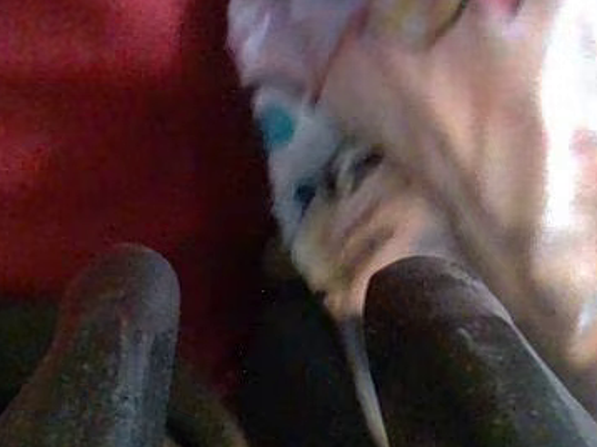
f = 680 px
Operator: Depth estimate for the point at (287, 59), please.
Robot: 371 mm
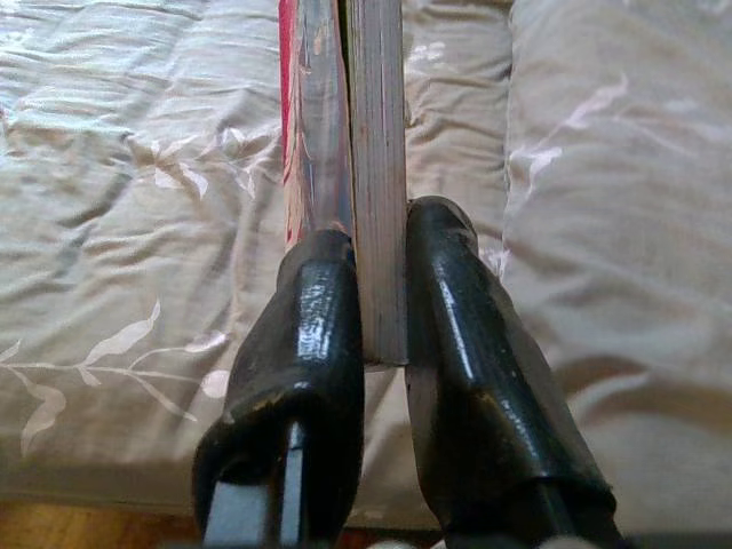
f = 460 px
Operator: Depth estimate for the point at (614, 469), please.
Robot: 243 mm
